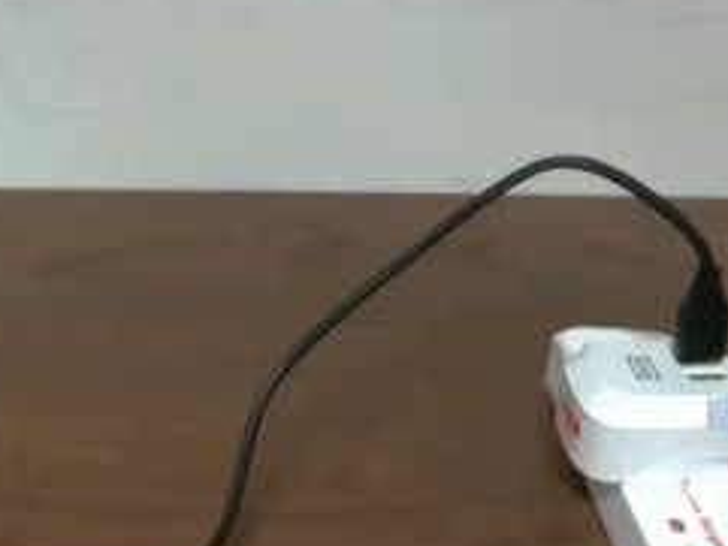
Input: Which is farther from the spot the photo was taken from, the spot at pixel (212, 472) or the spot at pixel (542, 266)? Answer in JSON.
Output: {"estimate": "spot at pixel (542, 266)"}
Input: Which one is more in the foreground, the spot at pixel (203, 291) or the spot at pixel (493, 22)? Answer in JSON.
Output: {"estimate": "spot at pixel (203, 291)"}
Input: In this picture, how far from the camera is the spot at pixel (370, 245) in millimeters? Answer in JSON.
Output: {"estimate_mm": 567}
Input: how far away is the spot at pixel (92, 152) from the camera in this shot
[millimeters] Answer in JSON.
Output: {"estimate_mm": 608}
